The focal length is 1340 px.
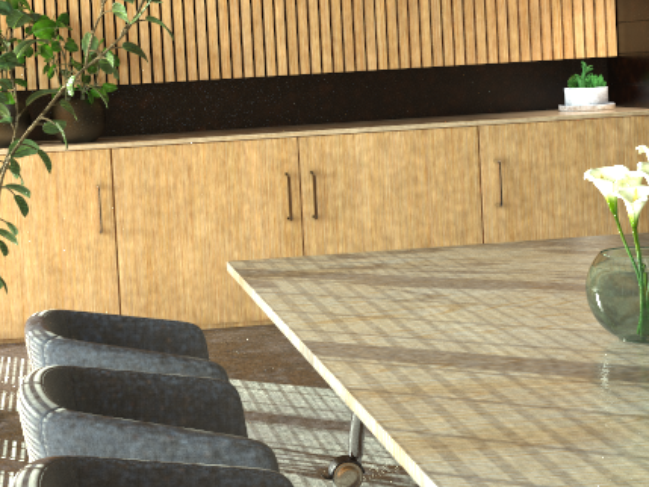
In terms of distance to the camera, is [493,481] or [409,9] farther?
[409,9]

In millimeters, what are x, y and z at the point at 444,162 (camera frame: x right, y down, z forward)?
(789, -545, 9083)

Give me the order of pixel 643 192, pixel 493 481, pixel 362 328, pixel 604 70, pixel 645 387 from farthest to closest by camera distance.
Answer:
1. pixel 604 70
2. pixel 362 328
3. pixel 643 192
4. pixel 645 387
5. pixel 493 481

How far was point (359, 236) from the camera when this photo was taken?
29.6 feet

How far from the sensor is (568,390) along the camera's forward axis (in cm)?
332

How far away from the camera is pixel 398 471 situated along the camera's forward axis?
19.1ft

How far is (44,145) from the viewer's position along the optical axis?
8.66 meters

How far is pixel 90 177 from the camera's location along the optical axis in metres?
8.62

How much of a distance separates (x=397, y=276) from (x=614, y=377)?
66.7 inches

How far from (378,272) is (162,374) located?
4.73 feet

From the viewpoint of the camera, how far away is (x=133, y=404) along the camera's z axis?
3858 mm

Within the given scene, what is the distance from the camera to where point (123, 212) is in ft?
28.5

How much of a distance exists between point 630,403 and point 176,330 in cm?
201

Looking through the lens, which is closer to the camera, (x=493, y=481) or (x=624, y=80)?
(x=493, y=481)

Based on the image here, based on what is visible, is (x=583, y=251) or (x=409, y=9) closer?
(x=583, y=251)

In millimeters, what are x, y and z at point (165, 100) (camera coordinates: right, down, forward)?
(-1126, -1014, 9457)

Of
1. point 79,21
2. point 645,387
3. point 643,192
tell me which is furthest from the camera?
point 79,21

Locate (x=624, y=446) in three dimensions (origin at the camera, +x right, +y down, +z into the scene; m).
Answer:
(0.60, 0.41, 2.86)

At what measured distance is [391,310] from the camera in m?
4.39

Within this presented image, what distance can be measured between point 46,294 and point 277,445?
9.71ft

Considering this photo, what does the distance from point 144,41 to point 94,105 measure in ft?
2.29

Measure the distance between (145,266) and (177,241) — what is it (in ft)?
0.88

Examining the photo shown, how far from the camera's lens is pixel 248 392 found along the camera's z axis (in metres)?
7.22
